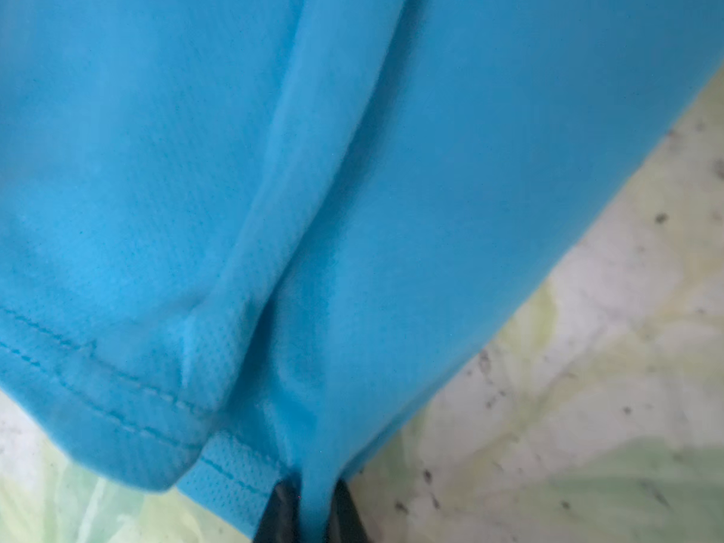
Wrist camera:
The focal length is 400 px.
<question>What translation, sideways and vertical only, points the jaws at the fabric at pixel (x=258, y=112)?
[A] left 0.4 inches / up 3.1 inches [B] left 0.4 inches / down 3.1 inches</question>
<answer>[A] left 0.4 inches / up 3.1 inches</answer>
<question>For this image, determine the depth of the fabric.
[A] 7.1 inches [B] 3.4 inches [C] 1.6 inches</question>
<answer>[B] 3.4 inches</answer>
